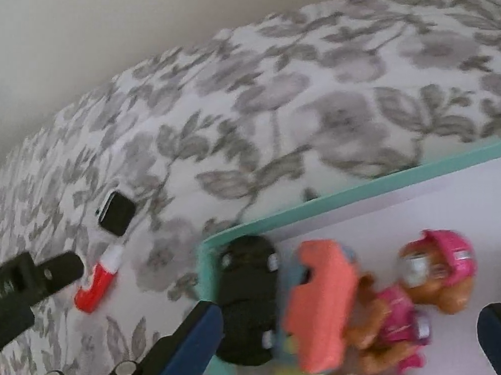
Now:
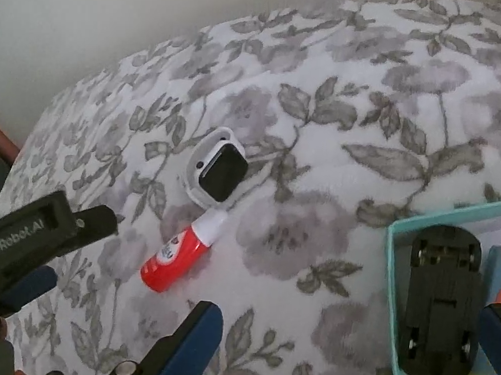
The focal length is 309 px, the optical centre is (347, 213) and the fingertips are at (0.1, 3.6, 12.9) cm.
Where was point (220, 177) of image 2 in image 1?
[121, 216]
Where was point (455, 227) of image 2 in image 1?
[256, 235]
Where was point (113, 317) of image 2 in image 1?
[66, 339]
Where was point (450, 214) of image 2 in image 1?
[251, 224]
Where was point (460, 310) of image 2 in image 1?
[254, 307]
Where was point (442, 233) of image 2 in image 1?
[245, 242]
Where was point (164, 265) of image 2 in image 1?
[87, 292]
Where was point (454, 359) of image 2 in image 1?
[252, 347]
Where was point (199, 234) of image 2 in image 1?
[105, 265]
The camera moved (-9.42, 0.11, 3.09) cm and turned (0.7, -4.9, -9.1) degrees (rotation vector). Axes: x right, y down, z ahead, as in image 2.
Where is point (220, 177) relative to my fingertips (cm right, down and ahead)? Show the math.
In image 1: (121, 216)
Lens distortion: too large to triangulate
Depth by eye: about 19.7 cm
Right of the camera: about -8.6 cm
Down from the camera: about -2.4 cm
From the fingertips = (right, down, depth) - fingertips = (-8.6, -2.4, 19.7) - (0.1, 3.6, 12.9) = (-8.7, -6.0, 6.8) cm
Would closing now pinch that exact spot? no
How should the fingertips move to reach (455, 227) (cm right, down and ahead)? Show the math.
In image 1: (256, 235)
Lens distortion: small
Corrected for the turn = (256, 235) rotated by (-0.7, 4.9, 9.1) degrees = (281, 226)
Disparity in x = 281 - 455 = -174 px
Pixels from centre = 281 - 347 = -66 px
Depth = (focal length * move right - pixels from centre * move ahead) / disparity = (309 * (-9.42) - (-66) * 3.09) / (-174) = (-2910.78 - (-203.94)) / (-174) = -2706.84 / (-174) = 15.6 cm
Right of the camera: about 5.7 cm
Down from the camera: about 0.7 cm
From the fingertips = (right, down, depth) - fingertips = (5.7, 0.7, 15.6) - (0.1, 3.6, 12.9) = (5.6, -2.9, 2.7) cm
Would closing now pinch that exact spot? no
